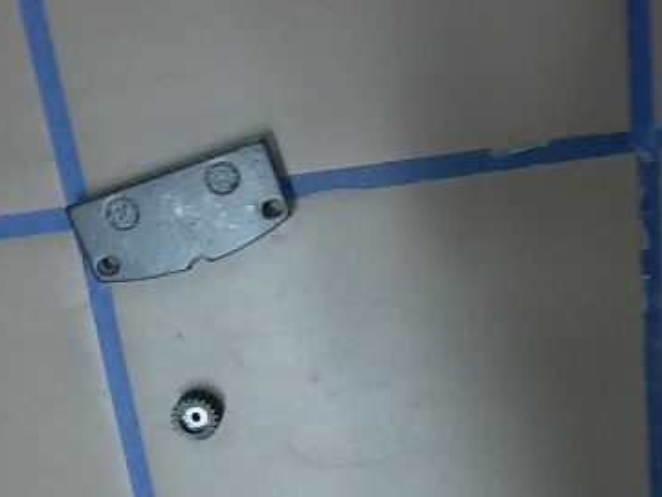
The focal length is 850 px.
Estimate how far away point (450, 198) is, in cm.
36.2
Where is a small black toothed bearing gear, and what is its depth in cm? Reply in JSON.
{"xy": [197, 415], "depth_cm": 38.7}
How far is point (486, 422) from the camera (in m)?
0.39
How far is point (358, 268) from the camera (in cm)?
37.1
